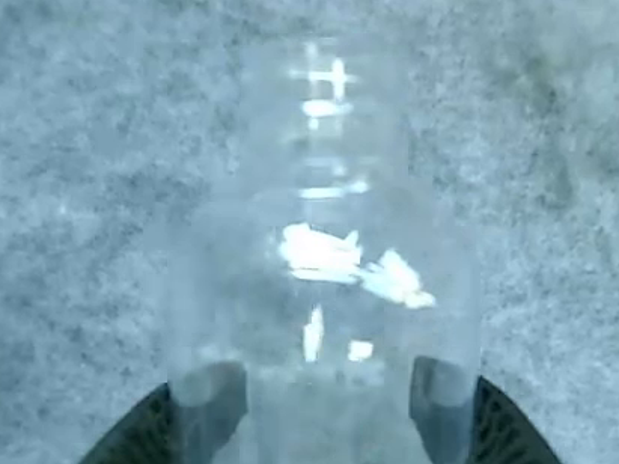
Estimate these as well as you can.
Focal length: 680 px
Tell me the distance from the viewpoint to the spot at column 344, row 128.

Roughly 0.130m from the viewpoint.

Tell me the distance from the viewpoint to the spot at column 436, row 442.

Roughly 0.103m from the viewpoint.

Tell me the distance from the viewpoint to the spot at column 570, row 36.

Roughly 0.141m from the viewpoint.

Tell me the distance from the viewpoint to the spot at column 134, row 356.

Roughly 0.141m from the viewpoint.

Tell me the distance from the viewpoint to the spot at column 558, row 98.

Roughly 0.141m from the viewpoint.

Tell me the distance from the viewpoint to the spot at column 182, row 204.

Roughly 0.141m from the viewpoint.

